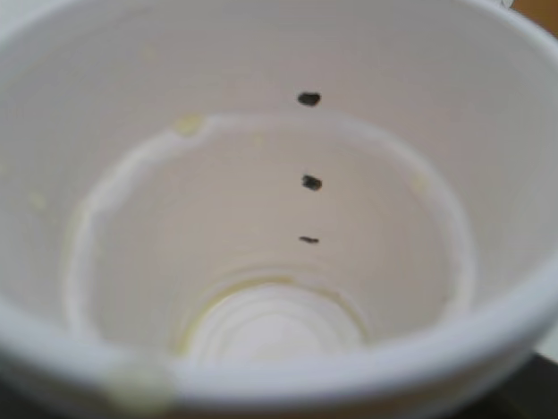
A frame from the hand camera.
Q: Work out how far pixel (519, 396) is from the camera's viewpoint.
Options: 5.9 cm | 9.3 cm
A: 5.9 cm
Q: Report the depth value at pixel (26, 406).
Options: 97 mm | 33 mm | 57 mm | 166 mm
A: 57 mm
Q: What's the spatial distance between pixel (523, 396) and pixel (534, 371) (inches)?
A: 0.4 in.
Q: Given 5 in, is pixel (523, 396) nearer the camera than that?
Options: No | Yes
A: Yes
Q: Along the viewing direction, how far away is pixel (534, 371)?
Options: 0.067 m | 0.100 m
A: 0.067 m
